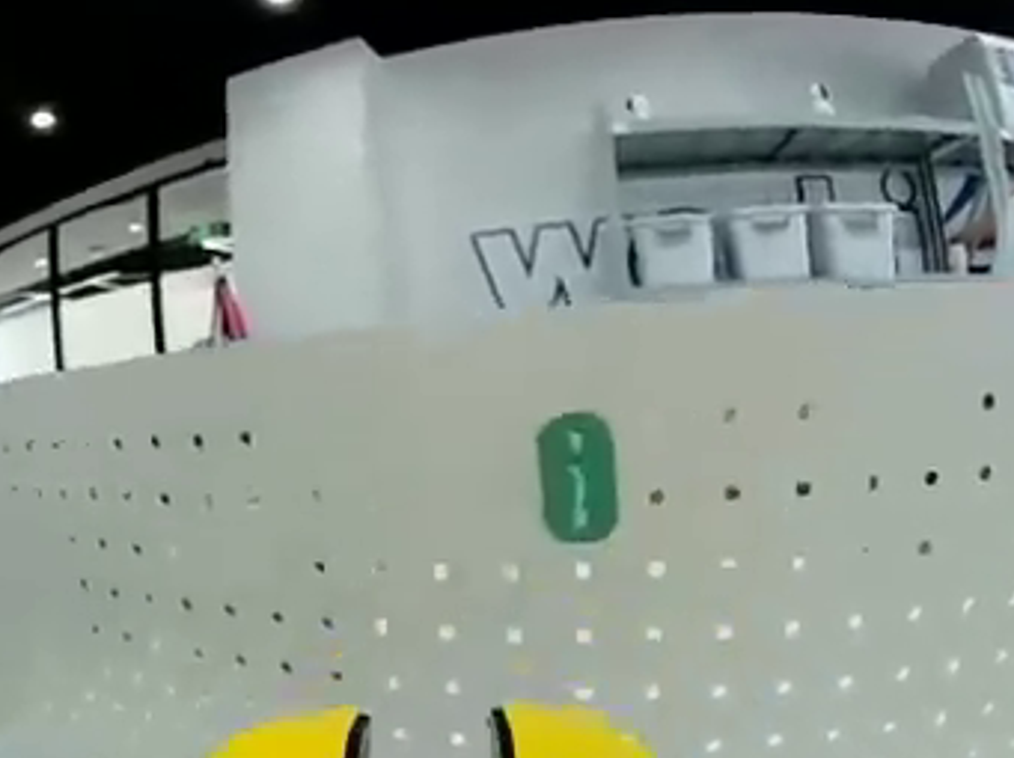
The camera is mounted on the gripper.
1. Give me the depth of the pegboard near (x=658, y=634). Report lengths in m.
0.205 meters.
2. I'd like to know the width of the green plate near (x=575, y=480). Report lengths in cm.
2.7 centimeters.
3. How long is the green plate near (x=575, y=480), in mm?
45 millimeters.
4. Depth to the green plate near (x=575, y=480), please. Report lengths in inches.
8.2 inches.
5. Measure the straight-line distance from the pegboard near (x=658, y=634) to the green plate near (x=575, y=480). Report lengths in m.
0.066 meters.
